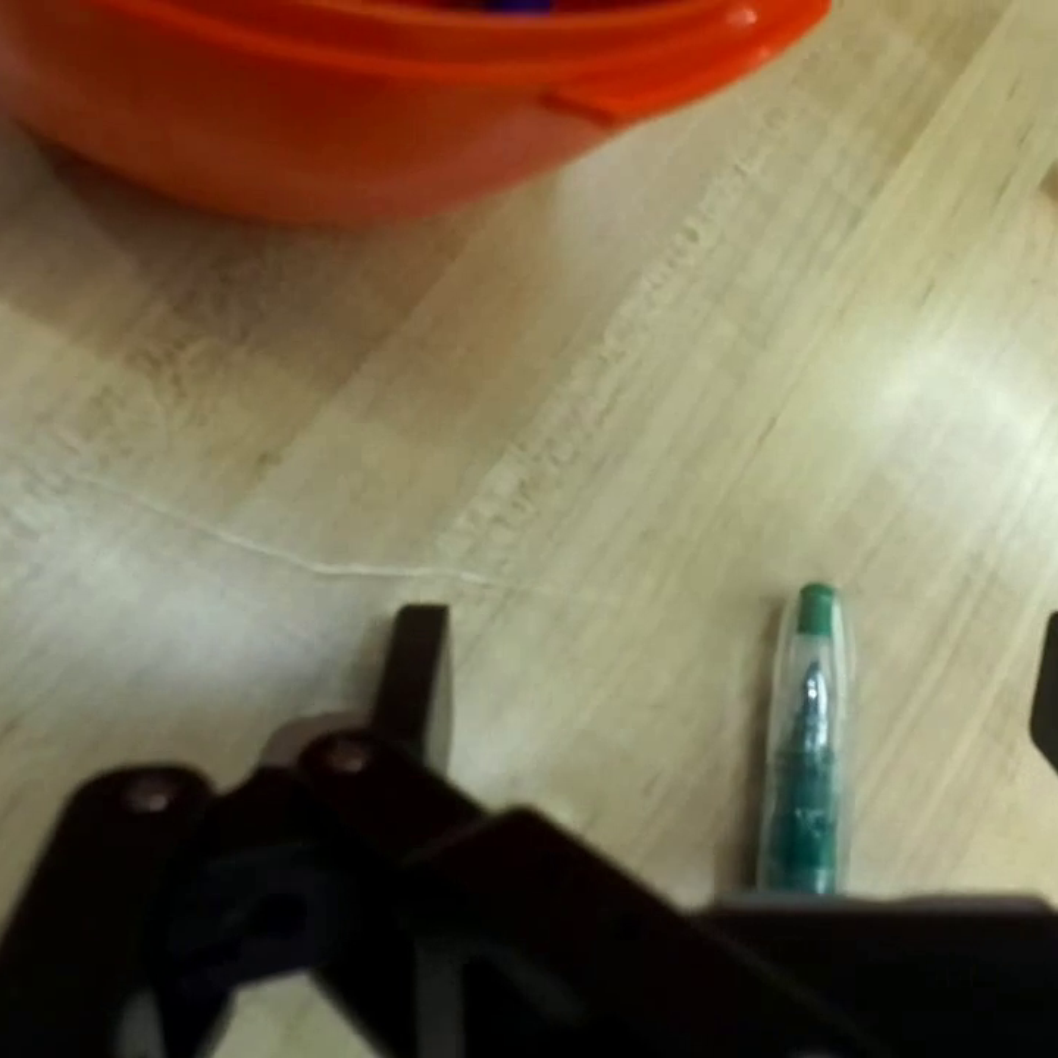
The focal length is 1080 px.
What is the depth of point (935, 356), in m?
0.208
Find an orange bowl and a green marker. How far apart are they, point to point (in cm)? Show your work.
Orange bowl: at (313, 131), depth ≈ 10.8 cm
Green marker: at (805, 742), depth ≈ 17.8 cm
Difference across the image ≈ 10.0 cm
Depth difference = 17.8 - 10.8 = 7.0 cm
Distance = sqrt(difference across the image^2 + depth difference^2) = sqrt(10.0^2 + 7.0^2) = 12.2 cm
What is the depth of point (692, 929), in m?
0.083
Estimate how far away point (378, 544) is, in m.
0.168
